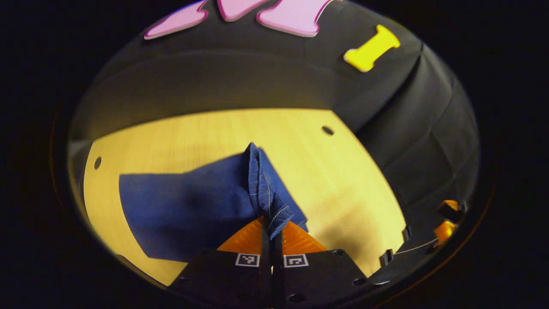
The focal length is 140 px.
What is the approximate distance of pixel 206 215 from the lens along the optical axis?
0.17 metres

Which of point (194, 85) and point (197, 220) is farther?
point (194, 85)

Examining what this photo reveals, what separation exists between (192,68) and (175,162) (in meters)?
0.25

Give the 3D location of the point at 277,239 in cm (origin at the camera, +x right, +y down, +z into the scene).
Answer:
(0.3, 7.5, 9.2)

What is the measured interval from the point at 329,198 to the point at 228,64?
1.353ft

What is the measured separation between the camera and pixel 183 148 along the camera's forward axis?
294 millimetres

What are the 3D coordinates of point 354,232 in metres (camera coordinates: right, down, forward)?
(0.199, 0.208, 0.246)

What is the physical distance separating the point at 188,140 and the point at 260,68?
27.2cm

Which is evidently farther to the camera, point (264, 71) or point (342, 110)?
point (342, 110)

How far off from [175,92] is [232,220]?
331 millimetres

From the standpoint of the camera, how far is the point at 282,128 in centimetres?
41.1

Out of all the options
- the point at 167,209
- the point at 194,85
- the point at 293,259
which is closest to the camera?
the point at 293,259

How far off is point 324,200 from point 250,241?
0.25 m

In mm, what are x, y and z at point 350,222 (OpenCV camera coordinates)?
(188, 179, 263)

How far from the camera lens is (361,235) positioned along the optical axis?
241 millimetres

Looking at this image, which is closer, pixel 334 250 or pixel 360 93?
pixel 334 250

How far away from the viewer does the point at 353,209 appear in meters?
0.29

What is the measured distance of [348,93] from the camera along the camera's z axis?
1.366 feet

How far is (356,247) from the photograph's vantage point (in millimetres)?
218

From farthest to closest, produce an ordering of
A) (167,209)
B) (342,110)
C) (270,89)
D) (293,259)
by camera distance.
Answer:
(342,110) → (270,89) → (167,209) → (293,259)

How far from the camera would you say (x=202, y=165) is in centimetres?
28.5

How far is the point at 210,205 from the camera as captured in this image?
0.18 metres

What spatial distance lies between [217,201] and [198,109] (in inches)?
11.53
